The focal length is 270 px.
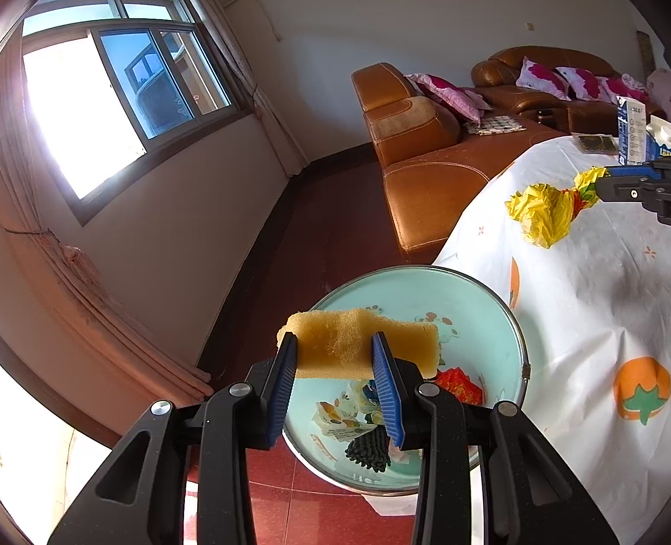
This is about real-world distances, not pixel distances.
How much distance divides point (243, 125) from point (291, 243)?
1090mm

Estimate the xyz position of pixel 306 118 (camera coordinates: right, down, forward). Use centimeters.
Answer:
(-28.1, -151.0, 232.6)

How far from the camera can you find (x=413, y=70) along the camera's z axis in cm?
193.6

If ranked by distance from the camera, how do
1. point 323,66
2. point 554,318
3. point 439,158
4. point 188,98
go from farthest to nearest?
point 323,66, point 188,98, point 439,158, point 554,318

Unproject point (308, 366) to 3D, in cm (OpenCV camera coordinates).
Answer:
(-1.3, 4.4, 12.1)

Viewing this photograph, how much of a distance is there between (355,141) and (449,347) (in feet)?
8.46

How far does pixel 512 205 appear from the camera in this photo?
152 mm

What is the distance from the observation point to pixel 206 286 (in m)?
1.23

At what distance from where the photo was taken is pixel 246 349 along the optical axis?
3.835 feet

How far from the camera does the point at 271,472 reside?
0.68m

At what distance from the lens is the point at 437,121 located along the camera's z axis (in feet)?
3.30

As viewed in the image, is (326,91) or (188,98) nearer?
(188,98)

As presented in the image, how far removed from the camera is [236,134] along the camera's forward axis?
5.655ft

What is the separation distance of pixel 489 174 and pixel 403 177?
32.1 centimetres

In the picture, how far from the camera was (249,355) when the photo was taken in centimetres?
113.3

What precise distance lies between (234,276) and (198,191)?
1.730 feet

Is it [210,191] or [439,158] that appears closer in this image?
[439,158]

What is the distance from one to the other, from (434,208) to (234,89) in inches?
82.55

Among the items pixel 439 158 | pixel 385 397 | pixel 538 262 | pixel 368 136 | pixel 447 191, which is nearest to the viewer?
pixel 385 397

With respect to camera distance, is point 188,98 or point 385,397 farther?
point 188,98

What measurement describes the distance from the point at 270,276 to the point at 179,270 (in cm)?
58.9

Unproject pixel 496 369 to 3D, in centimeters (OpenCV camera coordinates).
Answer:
(16.2, 9.7, 22.3)

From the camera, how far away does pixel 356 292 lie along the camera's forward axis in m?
0.30
